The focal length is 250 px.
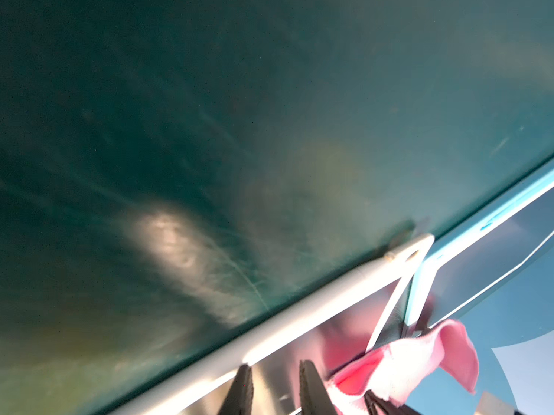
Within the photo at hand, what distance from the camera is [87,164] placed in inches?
1.35

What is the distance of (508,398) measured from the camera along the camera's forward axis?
47.9 cm

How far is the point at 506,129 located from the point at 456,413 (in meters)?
0.676

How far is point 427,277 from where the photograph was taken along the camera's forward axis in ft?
0.444

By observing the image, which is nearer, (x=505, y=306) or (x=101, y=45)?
(x=101, y=45)

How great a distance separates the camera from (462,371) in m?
0.255

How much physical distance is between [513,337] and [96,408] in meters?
0.689

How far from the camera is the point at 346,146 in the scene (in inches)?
1.98

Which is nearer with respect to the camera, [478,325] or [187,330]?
[187,330]

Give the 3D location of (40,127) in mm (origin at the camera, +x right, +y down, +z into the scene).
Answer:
(-28, -9, 30)

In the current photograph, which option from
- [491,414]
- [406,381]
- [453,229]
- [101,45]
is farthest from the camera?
[406,381]

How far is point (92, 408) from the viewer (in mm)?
77

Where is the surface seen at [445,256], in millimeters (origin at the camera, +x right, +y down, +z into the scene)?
(85, 23, 124)

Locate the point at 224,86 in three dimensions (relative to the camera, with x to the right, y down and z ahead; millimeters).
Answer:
(-7, -16, 35)

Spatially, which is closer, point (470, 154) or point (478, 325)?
point (470, 154)

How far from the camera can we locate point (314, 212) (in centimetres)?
6.0

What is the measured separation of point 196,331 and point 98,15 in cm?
7.1

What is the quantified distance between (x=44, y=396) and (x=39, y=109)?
0.071m

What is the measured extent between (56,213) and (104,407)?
0.254 feet

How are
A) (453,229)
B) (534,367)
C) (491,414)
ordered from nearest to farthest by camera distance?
(453,229) → (491,414) → (534,367)

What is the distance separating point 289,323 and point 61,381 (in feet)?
0.210

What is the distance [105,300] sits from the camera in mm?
50

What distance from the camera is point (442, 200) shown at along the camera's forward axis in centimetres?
8.8
